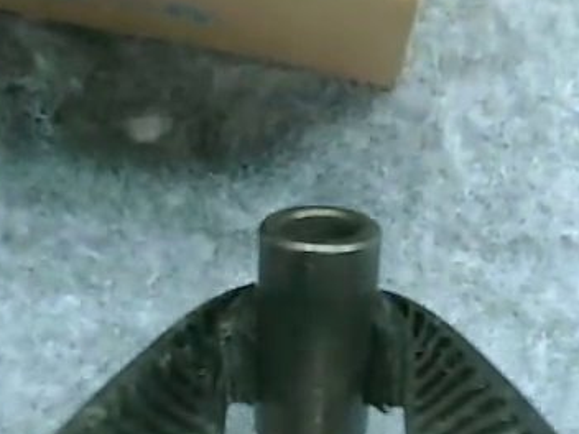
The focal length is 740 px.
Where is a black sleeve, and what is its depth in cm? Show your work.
Pixel: (314, 339)
Edges: (253, 328), (373, 335)
Apparent span = √((373 − 253)² + (335 − 328)²) = 120 px
True span ≈ 1.8 cm
Depth = focal length × true span / apparent span = 740 × 1.8 / 120 = 11.1 cm
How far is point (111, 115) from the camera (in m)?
0.15
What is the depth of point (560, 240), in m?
0.15
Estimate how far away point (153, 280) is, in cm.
14.6
